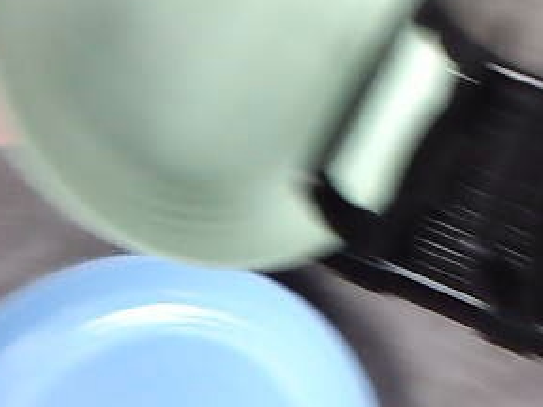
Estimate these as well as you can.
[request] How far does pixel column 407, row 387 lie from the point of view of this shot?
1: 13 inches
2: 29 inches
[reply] 1: 13 inches
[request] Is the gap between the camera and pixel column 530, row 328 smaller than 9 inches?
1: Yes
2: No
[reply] 2: No
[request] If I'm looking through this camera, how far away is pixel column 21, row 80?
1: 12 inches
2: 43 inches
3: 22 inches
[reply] 1: 12 inches
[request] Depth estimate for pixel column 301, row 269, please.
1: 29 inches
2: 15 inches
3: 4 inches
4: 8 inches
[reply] 2: 15 inches
